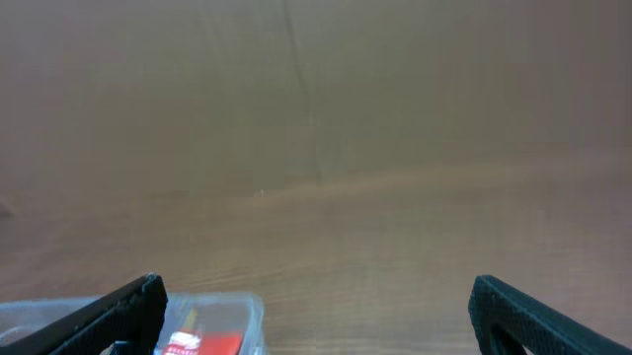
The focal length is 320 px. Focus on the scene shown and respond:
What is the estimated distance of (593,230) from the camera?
40.3 cm

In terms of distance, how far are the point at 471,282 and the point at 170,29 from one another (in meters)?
0.619

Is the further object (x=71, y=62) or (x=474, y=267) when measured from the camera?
(x=71, y=62)

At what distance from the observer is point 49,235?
2.250 ft

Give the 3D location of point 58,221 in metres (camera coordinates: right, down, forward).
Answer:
(-0.598, 0.107, 0.746)

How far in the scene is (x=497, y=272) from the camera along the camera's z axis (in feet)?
1.228

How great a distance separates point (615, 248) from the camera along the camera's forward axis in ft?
1.219

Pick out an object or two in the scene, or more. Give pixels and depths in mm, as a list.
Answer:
- red box [202, 338]: 278 mm

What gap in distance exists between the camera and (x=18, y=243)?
0.680 m

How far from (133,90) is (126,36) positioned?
0.098 meters

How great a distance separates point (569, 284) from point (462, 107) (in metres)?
0.341

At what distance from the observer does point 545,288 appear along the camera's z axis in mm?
342

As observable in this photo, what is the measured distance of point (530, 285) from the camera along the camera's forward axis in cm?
34.9

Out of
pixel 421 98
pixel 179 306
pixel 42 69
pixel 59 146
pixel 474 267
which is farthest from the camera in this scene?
pixel 59 146

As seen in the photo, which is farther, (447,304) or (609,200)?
(609,200)

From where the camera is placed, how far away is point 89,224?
697 mm

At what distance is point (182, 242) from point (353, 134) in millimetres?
372

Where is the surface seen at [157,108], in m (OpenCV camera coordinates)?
(-0.314, -0.136, 0.643)
